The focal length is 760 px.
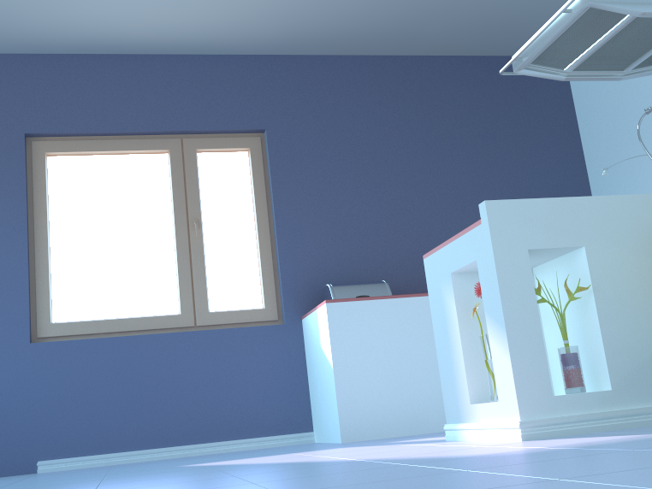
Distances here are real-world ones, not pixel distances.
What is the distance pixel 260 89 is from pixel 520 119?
1.83 metres

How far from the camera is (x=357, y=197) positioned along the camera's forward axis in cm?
490

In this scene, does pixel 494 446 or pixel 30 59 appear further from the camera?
pixel 30 59

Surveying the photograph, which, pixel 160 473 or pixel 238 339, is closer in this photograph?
pixel 160 473

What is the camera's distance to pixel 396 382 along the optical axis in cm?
404

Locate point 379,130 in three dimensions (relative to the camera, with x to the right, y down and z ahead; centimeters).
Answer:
(35, -76, 506)

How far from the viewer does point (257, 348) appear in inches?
178

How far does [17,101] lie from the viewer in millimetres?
4520

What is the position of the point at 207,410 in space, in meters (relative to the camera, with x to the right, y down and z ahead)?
(-0.69, 0.96, 4.35)

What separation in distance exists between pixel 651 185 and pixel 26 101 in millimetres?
3846

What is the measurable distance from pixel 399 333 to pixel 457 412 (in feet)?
4.00

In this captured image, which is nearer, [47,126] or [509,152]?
[47,126]

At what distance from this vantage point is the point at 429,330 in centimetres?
416

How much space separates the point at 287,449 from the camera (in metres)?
3.84

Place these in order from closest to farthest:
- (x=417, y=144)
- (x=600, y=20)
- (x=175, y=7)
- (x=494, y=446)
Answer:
1. (x=494, y=446)
2. (x=600, y=20)
3. (x=175, y=7)
4. (x=417, y=144)

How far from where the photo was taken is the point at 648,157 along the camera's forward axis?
4.77 metres

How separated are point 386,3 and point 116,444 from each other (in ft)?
9.84

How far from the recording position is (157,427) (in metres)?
4.26

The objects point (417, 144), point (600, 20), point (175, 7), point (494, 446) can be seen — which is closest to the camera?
point (494, 446)

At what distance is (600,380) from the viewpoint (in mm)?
2611

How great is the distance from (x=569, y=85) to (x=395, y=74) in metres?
1.30

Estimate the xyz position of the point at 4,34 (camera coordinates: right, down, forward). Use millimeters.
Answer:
(-1876, -1227, 4368)

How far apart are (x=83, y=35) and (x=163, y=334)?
6.06ft
